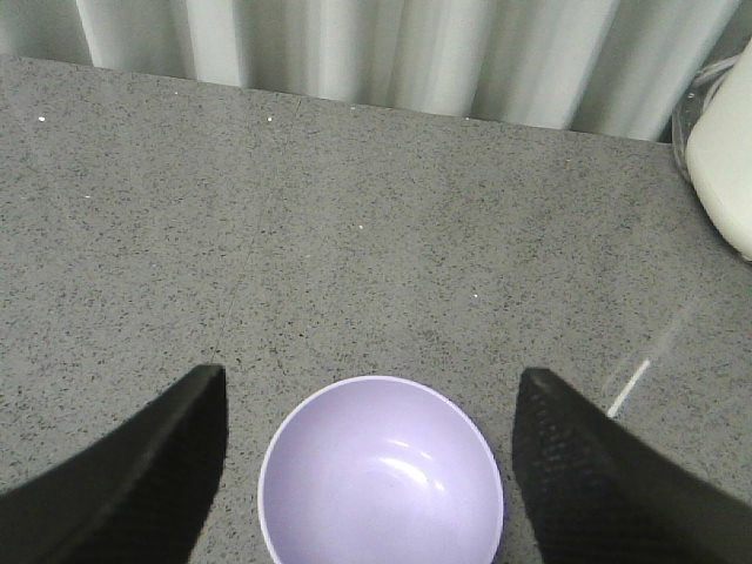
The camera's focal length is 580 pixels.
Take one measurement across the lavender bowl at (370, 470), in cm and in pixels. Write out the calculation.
Real span ≈ 12.9 cm
Edge pixels: (261, 470), (497, 470)
Span in the image = 497 − 261 = 236 px
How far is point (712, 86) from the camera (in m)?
0.60
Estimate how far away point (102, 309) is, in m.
0.45
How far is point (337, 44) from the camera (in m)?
0.61
